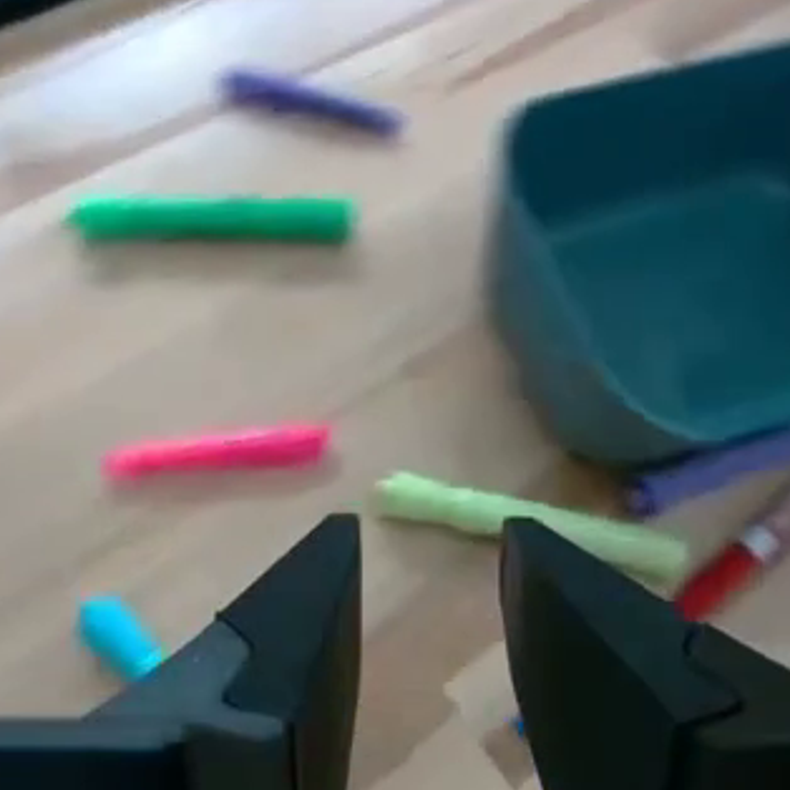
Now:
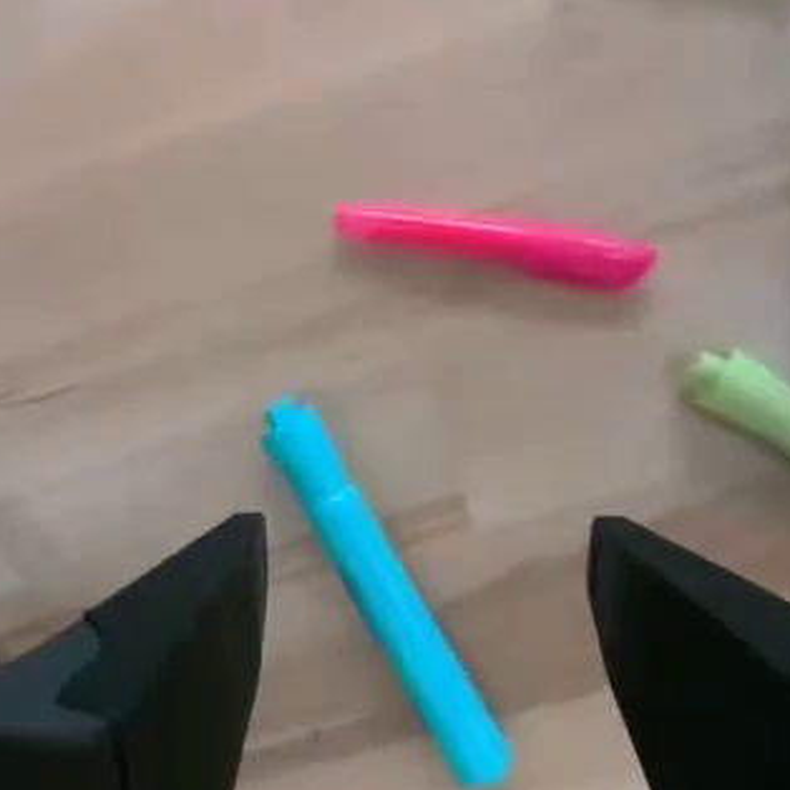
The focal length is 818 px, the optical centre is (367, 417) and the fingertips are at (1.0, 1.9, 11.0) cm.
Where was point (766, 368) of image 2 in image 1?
[423, 478]
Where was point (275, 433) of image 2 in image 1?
[91, 619]
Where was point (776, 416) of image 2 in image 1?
[442, 506]
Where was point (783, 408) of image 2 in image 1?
[444, 500]
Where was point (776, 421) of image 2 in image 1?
[443, 510]
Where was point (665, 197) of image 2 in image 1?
[323, 395]
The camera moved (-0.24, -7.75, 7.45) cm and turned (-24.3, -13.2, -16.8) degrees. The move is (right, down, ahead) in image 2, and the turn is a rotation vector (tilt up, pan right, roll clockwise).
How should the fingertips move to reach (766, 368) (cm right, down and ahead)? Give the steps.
In image 1: (423, 478)
Lens distortion: small
Corrected for the turn = (423, 478) rotated by (24.3, 13.2, 16.8) degrees = (660, 163)
Shift in y = 163 - 368 = -205 px
Pixels from centre = 163 - 417 = -254 px
Depth = (focal length * move down - pixels from centre * move ahead) / shift = (818 * (-7.75) - (-254) * 7.45) / (-205) = (-6339.5 - (-1892.3)) / (-205) = -4447.2 / (-205) = 21.7 cm
Right of the camera = (x - centre x) * depth / focal length = (766 - 367) * 21.7 / 818 = 10.6 cm
Down from the camera = (y - centre y) * depth / focal length = (368 - 417) * 21.7 / 818 = -1.3 cm
From the fingertips = (right, down, depth) - fingertips = (10.6, -1.3, 21.7) - (1.0, 1.9, 11.0) = (9.6, -3.2, 10.7) cm
If I closed now, would that point be between the fingertips? no
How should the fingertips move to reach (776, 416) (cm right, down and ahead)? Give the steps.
In image 1: (442, 506)
Lens distortion: small
Corrected for the turn = (442, 506) rotated by (24.3, 13.2, 16.8) degrees = (669, 199)
Shift in y = 199 - 416 = -217 px
Pixels from centre = 199 - 417 = -218 px
Depth = (focal length * move down - pixels from centre * move ahead) / shift = (818 * (-7.75) - (-218) * 7.45) / (-217) = (-6339.5 - (-1624.1)) / (-217) = -4715.4 / (-217) = 21.7 cm
Right of the camera = (x - centre x) * depth / focal length = (776 - 367) * 21.7 / 818 = 10.8 cm
Down from the camera = (y - centre y) * depth / focal length = (416 - 417) * 21.7 / 818 = 0.0 cm
From the fingertips = (right, down, depth) - fingertips = (10.8, 0.0, 21.7) - (1.0, 1.9, 11.0) = (9.8, -1.9, 10.7) cm
If I closed now, would that point be between the fingertips? no
